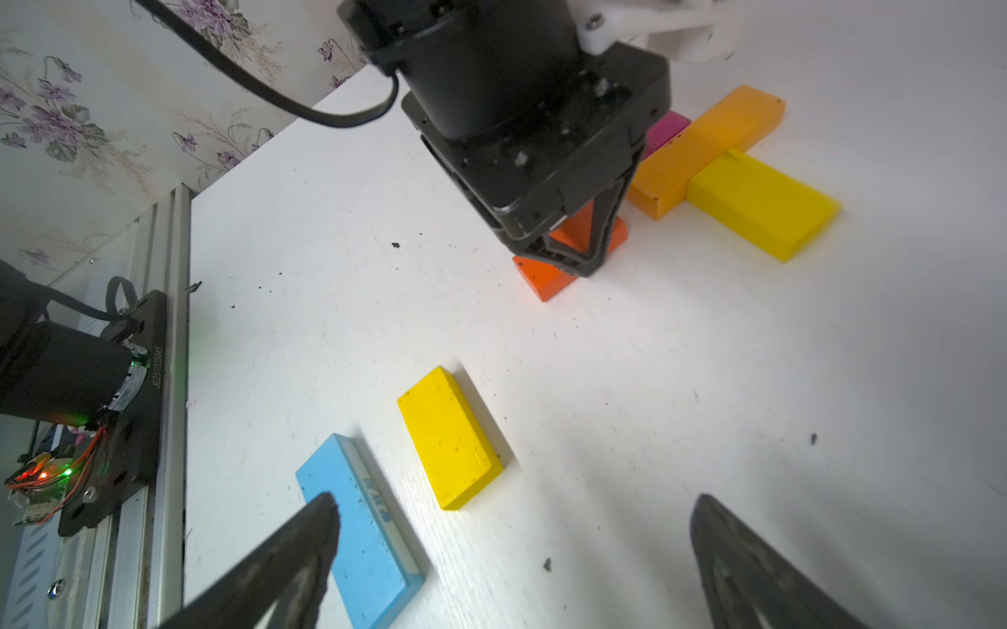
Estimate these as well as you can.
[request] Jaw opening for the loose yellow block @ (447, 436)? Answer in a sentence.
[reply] The estimated width of the loose yellow block @ (447, 436) is 1.3 inches.
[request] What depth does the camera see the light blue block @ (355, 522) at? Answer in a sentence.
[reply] From the lens, the light blue block @ (355, 522) is about 6.6 inches away.
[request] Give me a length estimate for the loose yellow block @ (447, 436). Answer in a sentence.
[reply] At its longest, the loose yellow block @ (447, 436) measures roughly 2.4 inches.
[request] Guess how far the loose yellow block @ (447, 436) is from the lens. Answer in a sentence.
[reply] In camera coordinates, the loose yellow block @ (447, 436) has a depth of 6.8 inches.
